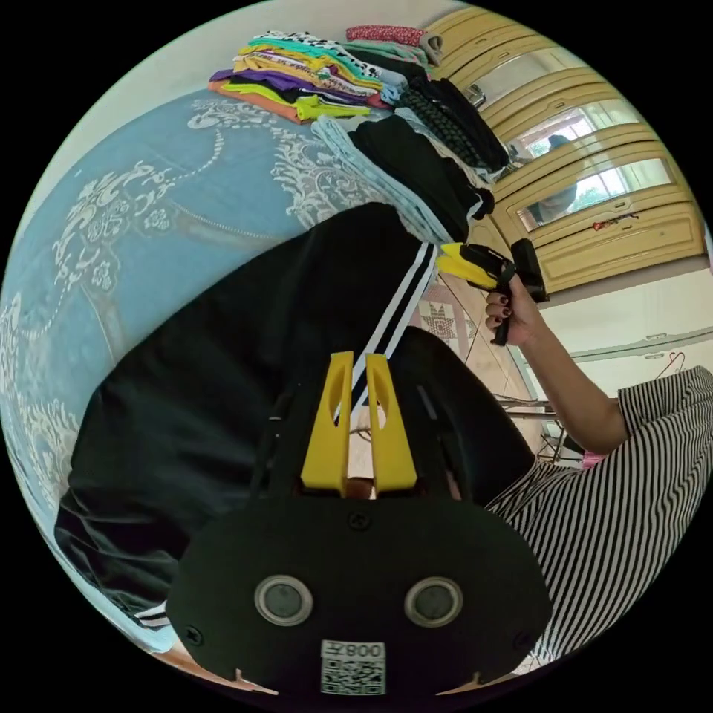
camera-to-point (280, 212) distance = 32 cm
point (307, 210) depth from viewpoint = 35 cm
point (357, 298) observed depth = 34 cm
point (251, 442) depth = 24 cm
